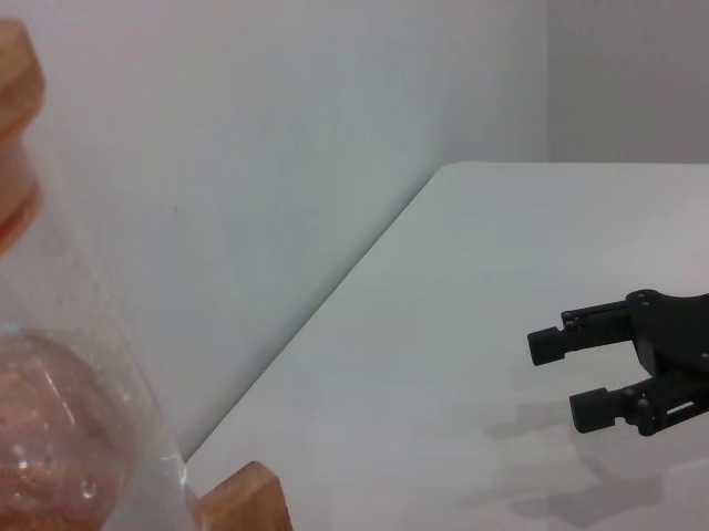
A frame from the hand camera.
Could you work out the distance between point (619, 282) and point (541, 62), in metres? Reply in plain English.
Roughly 0.578 m.

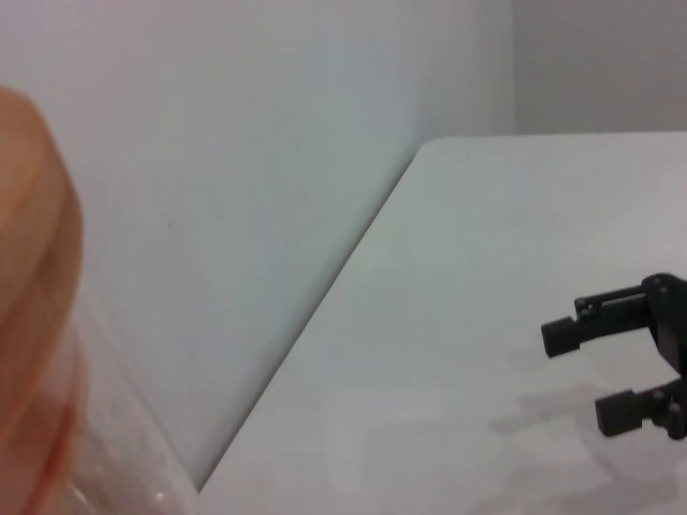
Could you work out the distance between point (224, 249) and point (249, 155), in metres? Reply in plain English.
Roughly 0.067 m.

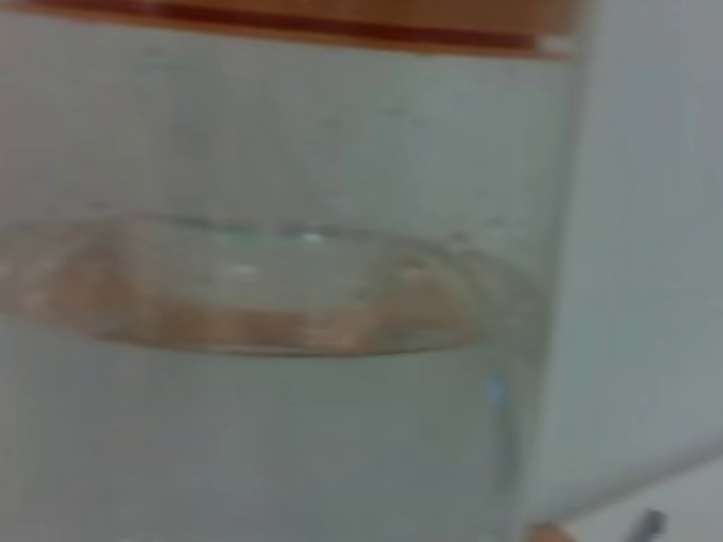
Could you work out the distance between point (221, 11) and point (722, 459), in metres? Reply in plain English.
Roughly 0.605 m.

